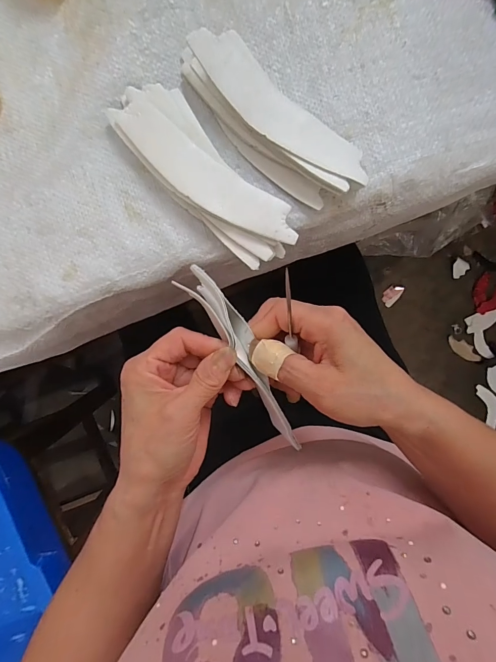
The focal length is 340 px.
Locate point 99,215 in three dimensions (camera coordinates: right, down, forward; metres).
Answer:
(-0.119, -0.093, 0.274)

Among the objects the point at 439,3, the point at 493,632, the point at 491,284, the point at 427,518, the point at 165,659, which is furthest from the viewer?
the point at 491,284

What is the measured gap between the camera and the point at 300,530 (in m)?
0.232

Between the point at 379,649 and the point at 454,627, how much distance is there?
1.42 inches

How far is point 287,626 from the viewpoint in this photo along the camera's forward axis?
17.5 centimetres

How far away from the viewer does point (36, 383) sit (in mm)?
993

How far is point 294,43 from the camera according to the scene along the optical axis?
26.8 centimetres

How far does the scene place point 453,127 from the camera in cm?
26.7

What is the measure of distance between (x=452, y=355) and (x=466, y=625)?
0.961m

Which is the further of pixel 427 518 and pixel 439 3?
pixel 439 3

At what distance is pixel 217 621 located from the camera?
0.181 meters

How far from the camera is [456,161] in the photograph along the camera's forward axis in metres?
0.270

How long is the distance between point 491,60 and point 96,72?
0.305 meters

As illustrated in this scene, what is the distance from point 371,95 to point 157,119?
0.166 metres

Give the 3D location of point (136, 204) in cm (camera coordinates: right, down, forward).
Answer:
(-8.9, -10.1, 27.3)

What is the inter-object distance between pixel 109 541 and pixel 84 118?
30.8 centimetres

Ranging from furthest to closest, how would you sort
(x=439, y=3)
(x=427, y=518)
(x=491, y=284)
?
1. (x=491, y=284)
2. (x=439, y=3)
3. (x=427, y=518)

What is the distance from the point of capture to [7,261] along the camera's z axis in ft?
0.897

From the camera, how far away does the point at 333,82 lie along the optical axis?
269 millimetres

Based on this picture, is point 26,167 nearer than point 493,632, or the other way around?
point 493,632

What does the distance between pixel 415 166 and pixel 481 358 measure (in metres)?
0.907

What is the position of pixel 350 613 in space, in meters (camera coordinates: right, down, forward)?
(0.053, 0.146, 0.176)

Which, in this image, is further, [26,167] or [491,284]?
[491,284]
